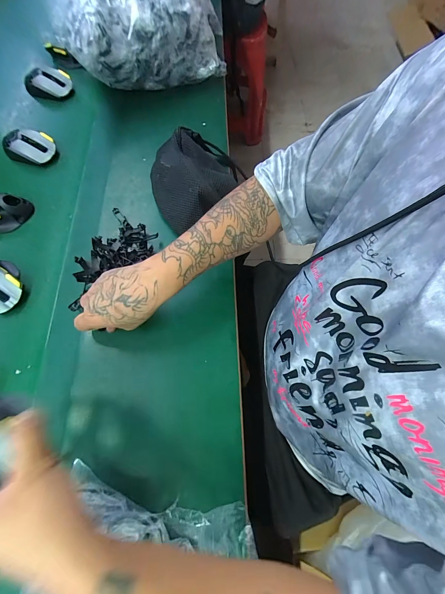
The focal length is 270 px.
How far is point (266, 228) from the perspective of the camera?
1.232ft

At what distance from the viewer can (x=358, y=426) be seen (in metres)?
0.243

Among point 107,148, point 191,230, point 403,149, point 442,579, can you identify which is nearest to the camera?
point 442,579

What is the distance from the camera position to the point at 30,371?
1.316 ft

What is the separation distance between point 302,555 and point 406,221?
727 mm

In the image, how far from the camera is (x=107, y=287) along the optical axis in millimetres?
346

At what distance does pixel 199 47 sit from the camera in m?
0.576

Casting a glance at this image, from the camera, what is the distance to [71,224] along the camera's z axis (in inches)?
19.35

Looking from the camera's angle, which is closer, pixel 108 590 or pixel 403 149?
pixel 108 590

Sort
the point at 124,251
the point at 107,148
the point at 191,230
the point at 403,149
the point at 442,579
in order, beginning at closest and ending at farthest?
the point at 442,579
the point at 403,149
the point at 191,230
the point at 124,251
the point at 107,148

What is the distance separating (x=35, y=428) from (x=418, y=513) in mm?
314

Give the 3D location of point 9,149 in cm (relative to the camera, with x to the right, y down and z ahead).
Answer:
(-41.6, -28.8, 52.1)

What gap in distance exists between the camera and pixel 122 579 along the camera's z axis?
0.183 metres

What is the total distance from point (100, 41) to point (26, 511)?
0.684 m

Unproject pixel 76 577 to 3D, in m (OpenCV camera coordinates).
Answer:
(-0.097, 0.187, 0.177)

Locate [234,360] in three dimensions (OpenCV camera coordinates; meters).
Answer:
(0.019, 0.101, 0.424)

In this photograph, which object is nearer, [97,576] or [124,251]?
[97,576]

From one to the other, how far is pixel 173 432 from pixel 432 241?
1.261 ft

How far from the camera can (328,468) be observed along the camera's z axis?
13.17 inches

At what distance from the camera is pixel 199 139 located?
52.0 cm

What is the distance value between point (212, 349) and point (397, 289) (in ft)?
0.917

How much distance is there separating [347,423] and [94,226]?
500mm

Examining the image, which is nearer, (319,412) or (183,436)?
(319,412)
